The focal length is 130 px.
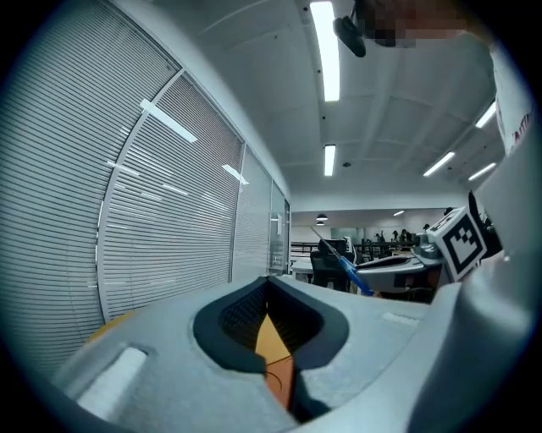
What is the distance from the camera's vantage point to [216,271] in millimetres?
1043

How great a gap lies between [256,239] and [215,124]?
4.957ft

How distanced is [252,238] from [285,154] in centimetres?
270.4

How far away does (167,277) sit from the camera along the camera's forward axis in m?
0.619

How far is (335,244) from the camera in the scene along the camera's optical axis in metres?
1.382

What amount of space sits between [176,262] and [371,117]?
4022 millimetres

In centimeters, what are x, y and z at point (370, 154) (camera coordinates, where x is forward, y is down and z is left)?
(309.8, -186.5, -305.2)

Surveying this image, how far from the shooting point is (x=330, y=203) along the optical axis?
13.376 feet

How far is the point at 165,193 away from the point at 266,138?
2278 millimetres

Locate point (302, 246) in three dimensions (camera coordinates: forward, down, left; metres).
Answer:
(5.211, 1.326, -1.359)

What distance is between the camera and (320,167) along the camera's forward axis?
3796 mm

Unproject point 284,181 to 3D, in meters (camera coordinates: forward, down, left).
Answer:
(3.564, -0.968, -0.389)

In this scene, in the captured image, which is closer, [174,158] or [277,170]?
[174,158]

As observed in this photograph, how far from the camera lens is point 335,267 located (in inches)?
53.51

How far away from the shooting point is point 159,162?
0.603m

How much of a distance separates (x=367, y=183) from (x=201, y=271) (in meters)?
5.026

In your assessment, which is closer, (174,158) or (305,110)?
(174,158)

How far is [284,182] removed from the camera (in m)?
3.690

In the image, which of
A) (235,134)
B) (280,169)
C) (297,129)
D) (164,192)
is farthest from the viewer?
(280,169)

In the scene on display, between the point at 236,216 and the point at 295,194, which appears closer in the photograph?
the point at 236,216

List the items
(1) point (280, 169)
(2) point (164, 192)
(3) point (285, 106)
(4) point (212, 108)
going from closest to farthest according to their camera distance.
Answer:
(2) point (164, 192), (4) point (212, 108), (3) point (285, 106), (1) point (280, 169)

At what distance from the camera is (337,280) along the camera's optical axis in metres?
1.343

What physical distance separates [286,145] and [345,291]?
3.293 m
